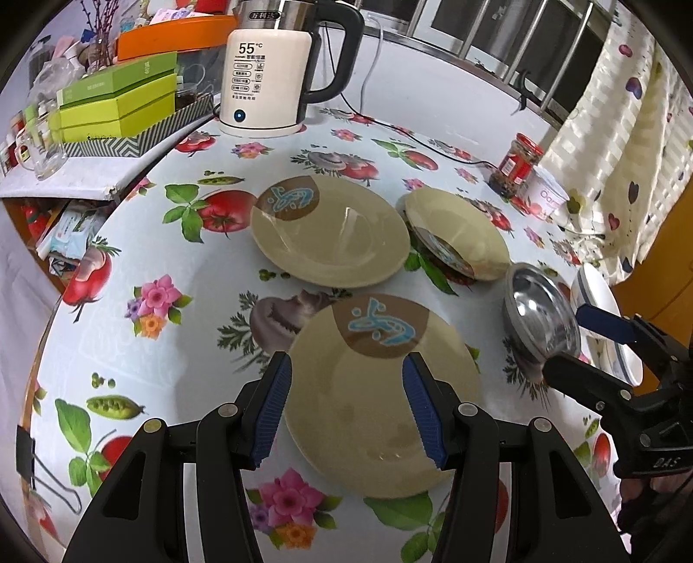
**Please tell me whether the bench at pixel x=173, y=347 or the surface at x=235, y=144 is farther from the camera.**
The surface at x=235, y=144

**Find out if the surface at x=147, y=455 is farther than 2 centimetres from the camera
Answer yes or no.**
Yes

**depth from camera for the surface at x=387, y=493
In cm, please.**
12.7 centimetres

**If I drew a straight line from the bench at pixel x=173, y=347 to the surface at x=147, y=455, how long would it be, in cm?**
12.7 centimetres

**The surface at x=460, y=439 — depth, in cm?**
6.7 centimetres

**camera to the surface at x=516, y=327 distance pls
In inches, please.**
8.1 inches

